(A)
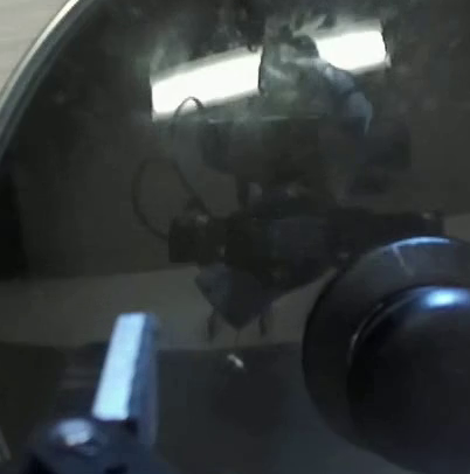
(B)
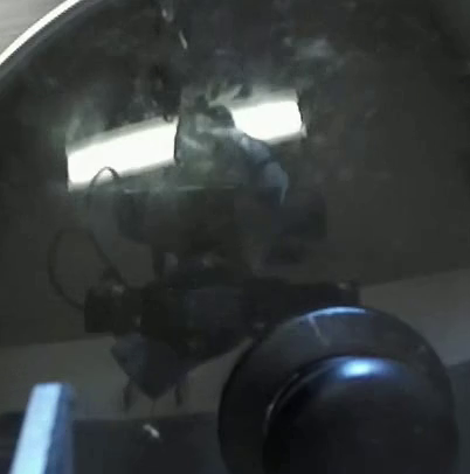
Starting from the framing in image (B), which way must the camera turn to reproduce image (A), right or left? left
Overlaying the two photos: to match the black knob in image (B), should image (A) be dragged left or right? left
